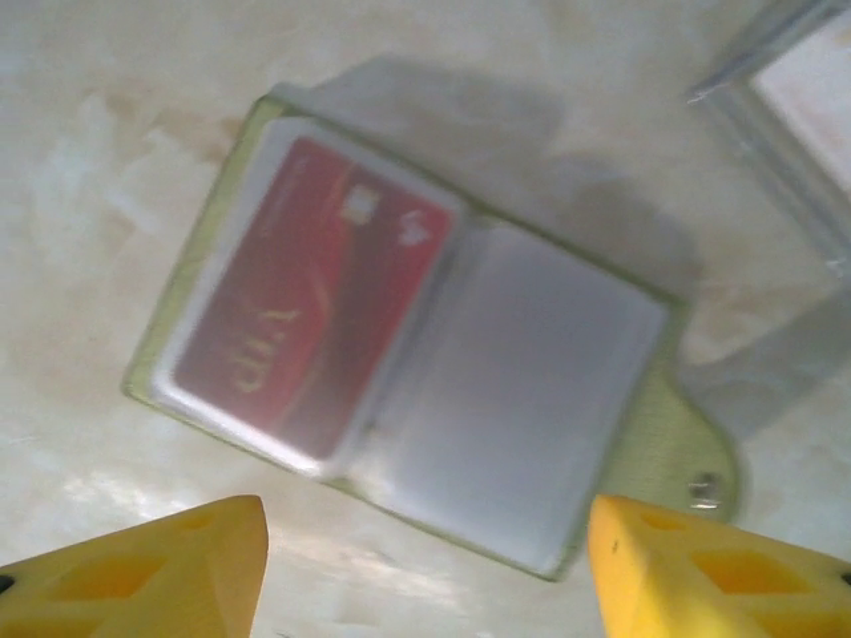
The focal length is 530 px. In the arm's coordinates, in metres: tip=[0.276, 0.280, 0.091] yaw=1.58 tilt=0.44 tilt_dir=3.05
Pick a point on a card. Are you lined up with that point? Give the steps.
Card: pixel (307, 306)
Going straight down, the gripper lands at: (417, 434)
Offset right in the picture ≈ -0.034 m
Offset up in the picture ≈ 0.040 m
Picture right, in the arm's axes = (cos(yaw), sin(yaw)) = (cos(1.58), sin(1.58)) = (-0.009, 1.000)
Picture up, in the arm's axes = (-sin(yaw), cos(yaw)) = (-1.000, -0.009)
Move = offset right × picture right + offset up × picture up = -0.034 × (-0.009, 1.000) + 0.040 × (-1.000, -0.009) = (-0.040, -0.034) m
New position = tip + move = (0.276, 0.280) + (-0.040, -0.034) = (0.236, 0.246) m
Distance to move = √((-0.040)² + (-0.034)²) = 0.052 m
Lined up (within 0.02 m)? 0.052 ≥ 0.02, so no
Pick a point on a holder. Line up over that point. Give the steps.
Holder: pixel (672, 431)
Going straight down, the gripper lands at: (417, 434)
Offset right in the picture ≈ 0.086 m
Offset up in the picture ≈ -0.003 m
Picture right, in the arm's axes = (cos(yaw), sin(yaw)) = (cos(1.58), sin(1.58)) = (-0.009, 1.000)
Picture up, in the arm's axes = (-sin(yaw), cos(yaw)) = (-1.000, -0.009)
Move = offset right × picture right + offset up × picture up = 0.086 × (-0.009, 1.000) + (-0.003) × (-1.000, -0.009) = (0.002, 0.086) m
New position = tip + move = (0.276, 0.280) + (0.002, 0.086) = (0.278, 0.366) m
Distance to move = √(0.002² + 0.086²) = 0.086 m
Lined up to begin with (within 0.02 m)? 0.086 ≥ 0.02, so no
